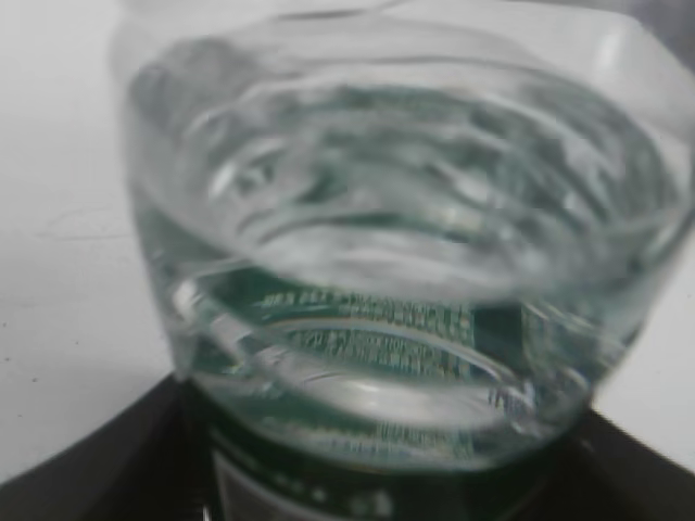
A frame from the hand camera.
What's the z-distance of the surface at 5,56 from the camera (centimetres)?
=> about 32.4 centimetres
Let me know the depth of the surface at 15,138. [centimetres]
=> about 26.5 centimetres
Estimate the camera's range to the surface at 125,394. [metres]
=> about 0.160 metres
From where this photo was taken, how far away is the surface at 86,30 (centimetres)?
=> about 35.0 centimetres
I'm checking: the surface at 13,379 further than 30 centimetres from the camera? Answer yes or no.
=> no
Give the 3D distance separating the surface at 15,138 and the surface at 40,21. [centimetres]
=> about 14.0 centimetres
